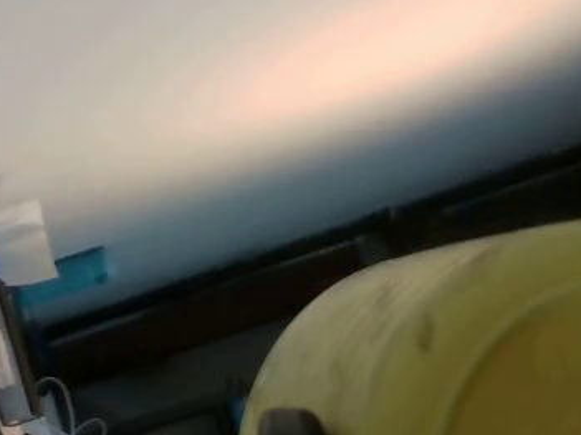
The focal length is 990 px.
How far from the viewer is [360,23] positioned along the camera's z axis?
3.485 ft

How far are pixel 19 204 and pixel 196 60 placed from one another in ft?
1.32

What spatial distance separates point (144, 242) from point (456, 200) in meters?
0.78

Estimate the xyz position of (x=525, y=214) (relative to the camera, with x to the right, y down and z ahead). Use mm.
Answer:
(507, -7, 2213)

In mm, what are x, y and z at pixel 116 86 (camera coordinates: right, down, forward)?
(-176, -133, 998)

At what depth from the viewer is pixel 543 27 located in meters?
1.29

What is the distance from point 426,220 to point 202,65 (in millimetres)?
1254

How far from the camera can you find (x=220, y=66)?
40.94 inches

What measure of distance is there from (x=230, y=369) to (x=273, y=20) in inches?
53.44

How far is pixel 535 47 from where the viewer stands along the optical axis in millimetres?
1357

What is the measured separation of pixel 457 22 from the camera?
116.2 cm

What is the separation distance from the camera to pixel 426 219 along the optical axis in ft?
7.22

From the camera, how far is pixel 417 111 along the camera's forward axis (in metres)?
1.47

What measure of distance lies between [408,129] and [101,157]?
548 millimetres

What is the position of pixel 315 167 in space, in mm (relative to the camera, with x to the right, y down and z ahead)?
(40, -80, 1594)

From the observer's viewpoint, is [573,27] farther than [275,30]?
Yes

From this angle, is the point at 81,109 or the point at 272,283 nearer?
the point at 81,109

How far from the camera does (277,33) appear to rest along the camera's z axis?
1.01 meters

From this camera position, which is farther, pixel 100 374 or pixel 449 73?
pixel 100 374

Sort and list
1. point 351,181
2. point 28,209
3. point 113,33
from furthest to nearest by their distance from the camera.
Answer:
point 351,181
point 28,209
point 113,33

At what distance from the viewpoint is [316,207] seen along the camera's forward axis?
74.63 inches

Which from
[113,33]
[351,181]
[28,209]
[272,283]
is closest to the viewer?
[113,33]

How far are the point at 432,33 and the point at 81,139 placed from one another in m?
0.42
